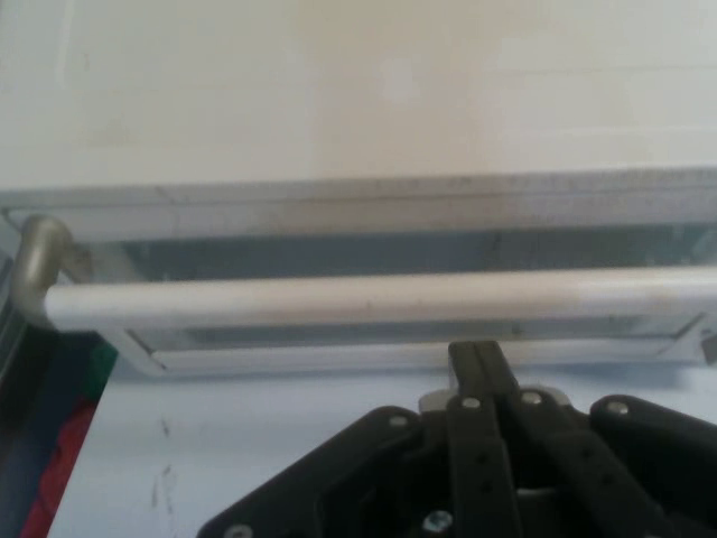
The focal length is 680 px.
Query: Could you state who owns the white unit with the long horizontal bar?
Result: The owner of the white unit cannot be determined from the photograph.
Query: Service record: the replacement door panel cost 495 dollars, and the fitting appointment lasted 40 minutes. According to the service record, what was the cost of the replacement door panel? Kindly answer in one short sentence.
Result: The replacement door panel cost 495 dollars.
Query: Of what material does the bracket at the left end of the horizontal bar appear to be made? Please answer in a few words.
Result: Metal or metallic-looking plastic.
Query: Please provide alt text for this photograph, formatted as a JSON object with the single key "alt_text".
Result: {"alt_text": "A black robotic gripper in front of a white appliance-like unit with a long horizontal bar handle across a glass-like panel."}
Query: What is the range offset of point (138, 497) behind the handle at (370, 298)? Tell me briefly.
Result: Something like 237 millimeters.
